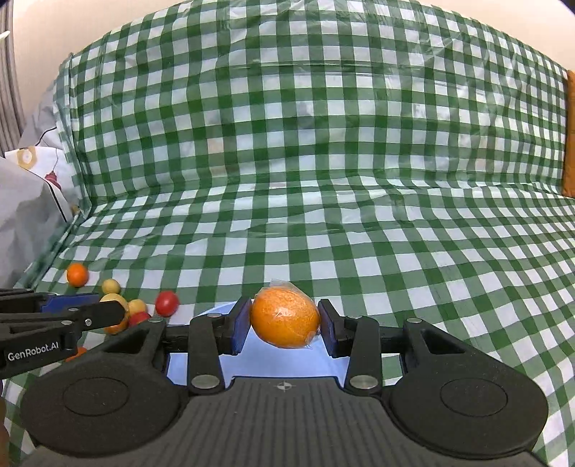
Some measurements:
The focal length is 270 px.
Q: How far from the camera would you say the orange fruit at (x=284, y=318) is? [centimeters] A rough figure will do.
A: 12 centimeters
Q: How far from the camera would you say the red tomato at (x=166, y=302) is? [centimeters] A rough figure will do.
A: 31 centimeters
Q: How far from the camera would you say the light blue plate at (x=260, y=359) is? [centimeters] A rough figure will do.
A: 25 centimeters
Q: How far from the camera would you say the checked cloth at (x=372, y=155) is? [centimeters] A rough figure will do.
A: 53 centimeters
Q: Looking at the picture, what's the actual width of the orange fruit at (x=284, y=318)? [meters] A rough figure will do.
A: 0.03 meters
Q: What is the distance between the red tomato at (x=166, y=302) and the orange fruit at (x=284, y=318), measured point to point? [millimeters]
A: 245 millimeters
